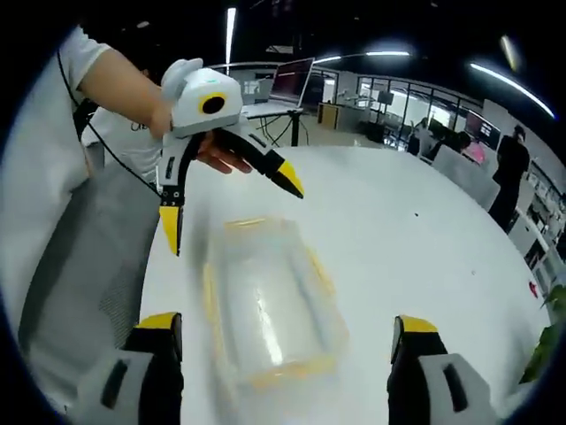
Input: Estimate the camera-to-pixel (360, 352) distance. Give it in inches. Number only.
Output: 6.7
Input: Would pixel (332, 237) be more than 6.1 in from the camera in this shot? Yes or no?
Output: Yes.
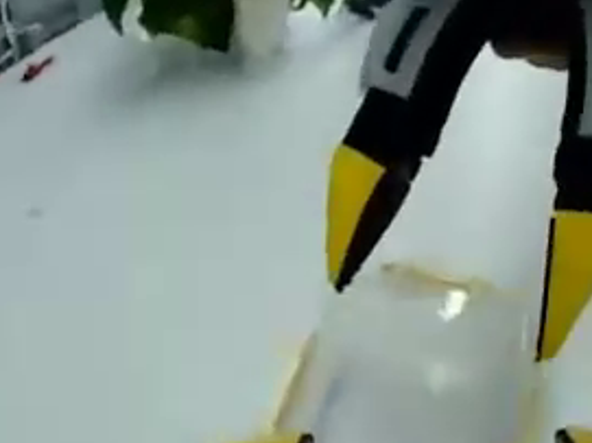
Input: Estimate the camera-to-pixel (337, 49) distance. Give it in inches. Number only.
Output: 26.1
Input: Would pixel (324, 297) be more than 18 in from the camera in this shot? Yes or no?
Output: No.
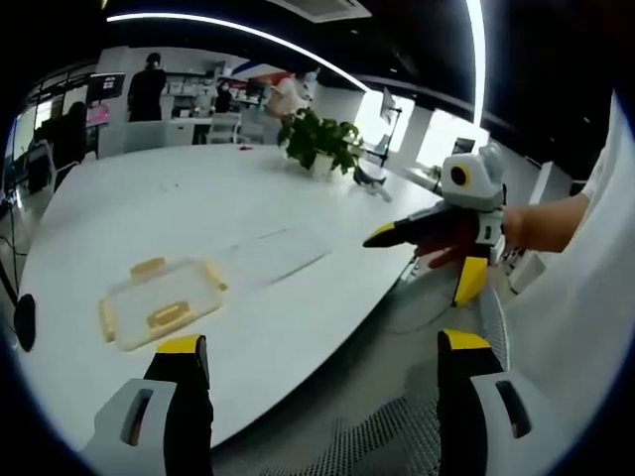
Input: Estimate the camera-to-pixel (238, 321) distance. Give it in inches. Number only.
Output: 9.6
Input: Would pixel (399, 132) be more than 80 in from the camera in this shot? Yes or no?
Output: Yes.
